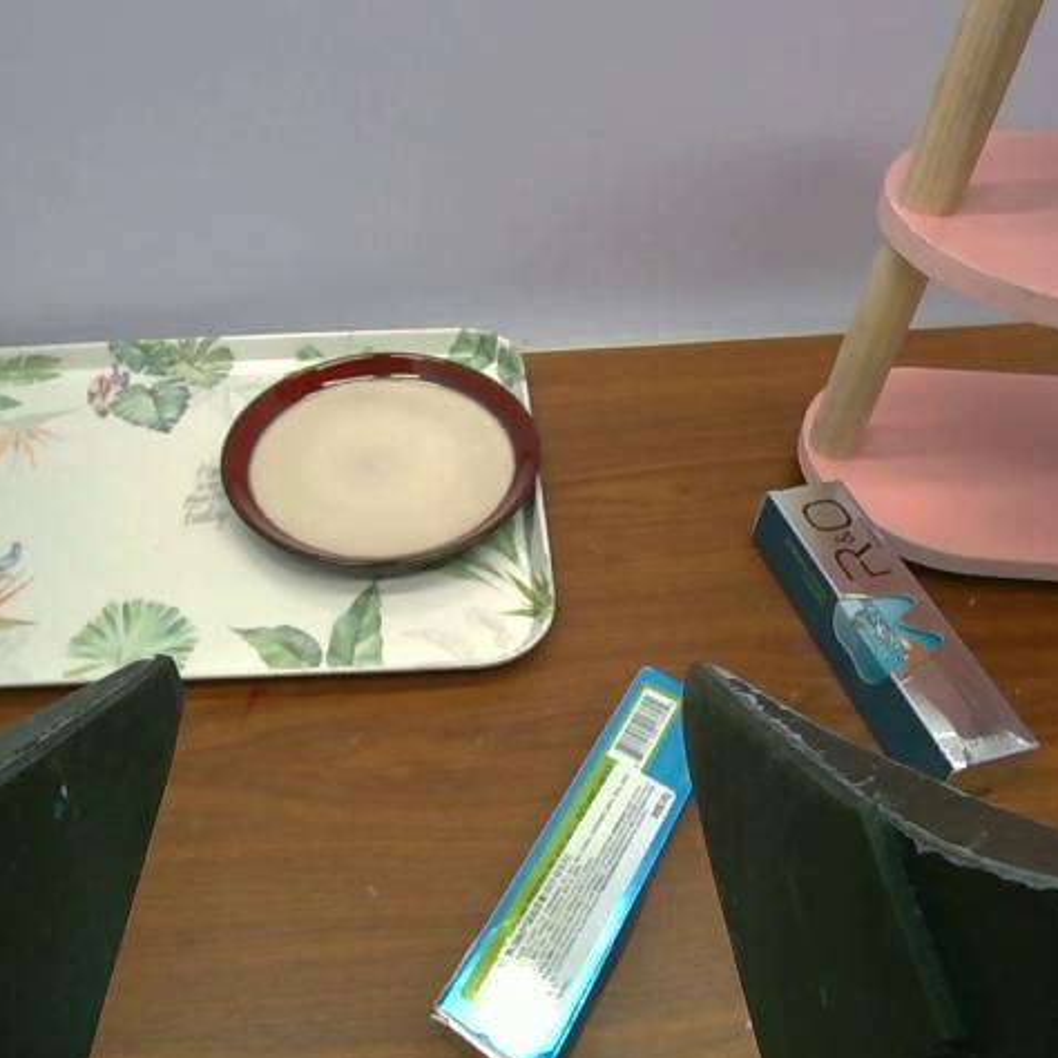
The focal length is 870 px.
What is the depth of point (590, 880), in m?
0.36
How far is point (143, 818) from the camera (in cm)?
13.2
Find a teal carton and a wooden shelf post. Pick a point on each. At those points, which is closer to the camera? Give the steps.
Teal carton: at (608, 871), depth ~ 36.4 cm
Wooden shelf post: at (947, 157), depth ~ 40.2 cm
Comparison: 36.4 < 40.2
Answer: teal carton
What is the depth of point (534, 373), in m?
0.66
